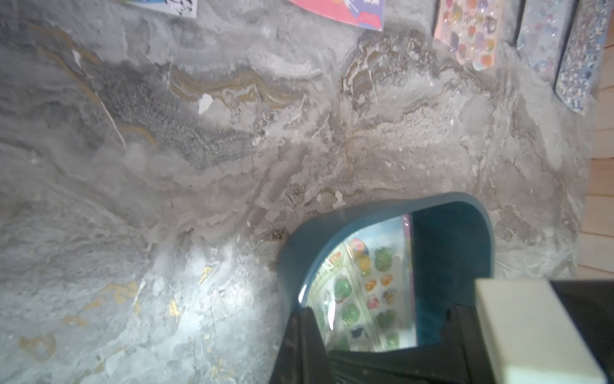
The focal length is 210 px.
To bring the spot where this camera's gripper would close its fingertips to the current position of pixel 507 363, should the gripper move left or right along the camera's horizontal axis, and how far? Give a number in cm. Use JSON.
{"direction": "right", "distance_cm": 6.6}

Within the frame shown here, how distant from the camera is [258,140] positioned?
0.149 metres

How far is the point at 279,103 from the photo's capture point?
15.2 cm

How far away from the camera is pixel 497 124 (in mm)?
253

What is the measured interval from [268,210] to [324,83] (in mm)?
99

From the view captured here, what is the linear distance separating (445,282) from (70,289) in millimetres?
270

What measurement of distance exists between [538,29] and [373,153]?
0.279 metres

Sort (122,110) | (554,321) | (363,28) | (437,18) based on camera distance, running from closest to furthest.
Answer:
(554,321)
(122,110)
(363,28)
(437,18)

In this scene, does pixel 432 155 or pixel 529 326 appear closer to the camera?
pixel 529 326

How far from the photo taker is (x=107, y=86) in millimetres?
116

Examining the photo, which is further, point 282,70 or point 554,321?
point 282,70

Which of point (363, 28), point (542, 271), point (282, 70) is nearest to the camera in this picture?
point (282, 70)

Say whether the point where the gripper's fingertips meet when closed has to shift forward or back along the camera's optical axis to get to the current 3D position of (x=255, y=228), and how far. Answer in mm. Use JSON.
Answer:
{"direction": "forward", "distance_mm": 60}

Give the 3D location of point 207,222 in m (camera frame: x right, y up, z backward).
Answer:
(-0.062, -0.016, -0.142)

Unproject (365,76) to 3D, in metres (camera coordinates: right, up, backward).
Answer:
(0.053, 0.093, -0.177)

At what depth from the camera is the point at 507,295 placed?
0.082 meters

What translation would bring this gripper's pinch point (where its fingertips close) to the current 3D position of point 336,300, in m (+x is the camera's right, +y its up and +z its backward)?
(0.029, -0.032, -0.087)

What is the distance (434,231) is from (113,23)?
0.856 feet

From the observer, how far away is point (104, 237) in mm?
122

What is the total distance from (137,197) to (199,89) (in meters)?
0.071

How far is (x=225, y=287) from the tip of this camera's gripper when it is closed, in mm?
78

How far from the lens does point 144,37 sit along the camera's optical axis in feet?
0.393

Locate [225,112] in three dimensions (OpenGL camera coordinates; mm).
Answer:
(-49, 51, -140)

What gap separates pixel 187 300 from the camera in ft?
0.467

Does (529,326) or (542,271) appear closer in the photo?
(529,326)

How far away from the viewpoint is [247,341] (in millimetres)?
161

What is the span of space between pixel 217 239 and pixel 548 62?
441mm
